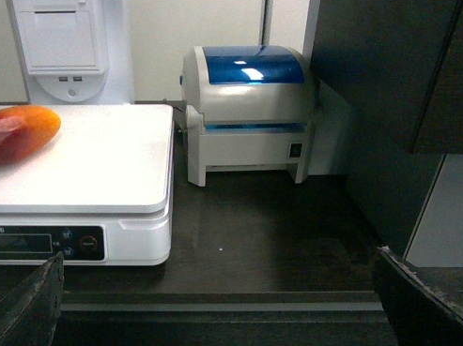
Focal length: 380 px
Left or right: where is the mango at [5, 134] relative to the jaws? Left.
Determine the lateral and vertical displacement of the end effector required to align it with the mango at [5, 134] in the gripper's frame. Left 19.3 cm / down 8.4 cm.
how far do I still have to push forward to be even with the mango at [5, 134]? 28.2 cm.
